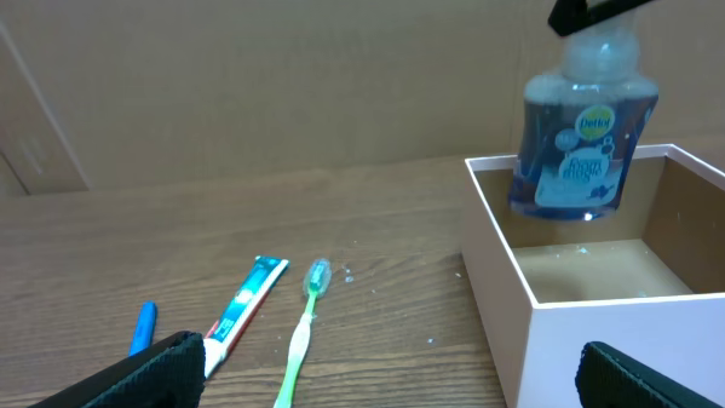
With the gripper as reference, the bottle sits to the right.
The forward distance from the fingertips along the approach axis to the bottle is 17.4 cm.
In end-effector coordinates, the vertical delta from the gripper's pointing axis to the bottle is 3.1 cm up.
